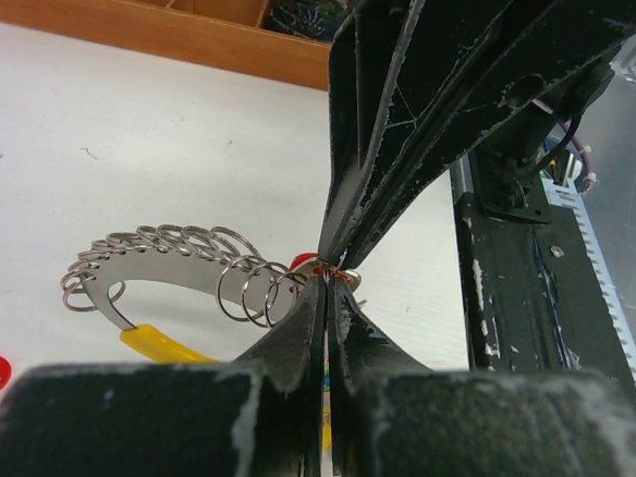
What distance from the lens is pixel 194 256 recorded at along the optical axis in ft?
0.496

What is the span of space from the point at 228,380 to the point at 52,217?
1.038 ft

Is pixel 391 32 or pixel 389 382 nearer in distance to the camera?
pixel 389 382

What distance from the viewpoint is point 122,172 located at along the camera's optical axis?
1.083 ft

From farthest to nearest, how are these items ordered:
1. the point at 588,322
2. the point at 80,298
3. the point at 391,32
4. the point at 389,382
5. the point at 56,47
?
the point at 56,47 > the point at 588,322 > the point at 80,298 > the point at 391,32 > the point at 389,382

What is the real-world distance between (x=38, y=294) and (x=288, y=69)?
29.7 centimetres

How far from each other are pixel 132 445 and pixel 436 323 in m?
0.291

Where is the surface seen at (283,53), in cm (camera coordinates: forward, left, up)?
(41.3, 3.3, 18.1)

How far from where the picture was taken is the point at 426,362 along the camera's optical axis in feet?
0.923

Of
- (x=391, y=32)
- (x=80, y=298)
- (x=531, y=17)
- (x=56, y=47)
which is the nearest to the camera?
(x=531, y=17)

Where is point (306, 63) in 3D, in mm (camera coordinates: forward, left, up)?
(418, 11, 174)

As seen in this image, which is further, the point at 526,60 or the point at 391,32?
the point at 391,32

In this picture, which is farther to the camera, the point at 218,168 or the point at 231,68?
the point at 231,68

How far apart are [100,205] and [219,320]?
0.126 metres

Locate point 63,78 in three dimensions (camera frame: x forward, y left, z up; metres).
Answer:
(0.381, 0.227, 0.143)

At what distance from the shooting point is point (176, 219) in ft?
1.028

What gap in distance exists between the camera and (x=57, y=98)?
1.196ft

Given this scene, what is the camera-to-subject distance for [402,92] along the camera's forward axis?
0.100m

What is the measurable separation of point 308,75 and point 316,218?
0.576ft

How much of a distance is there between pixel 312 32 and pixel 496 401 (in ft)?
1.447

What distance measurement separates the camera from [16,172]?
1.025 ft

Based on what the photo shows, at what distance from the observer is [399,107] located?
0.338 feet

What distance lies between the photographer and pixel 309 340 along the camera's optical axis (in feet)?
0.296
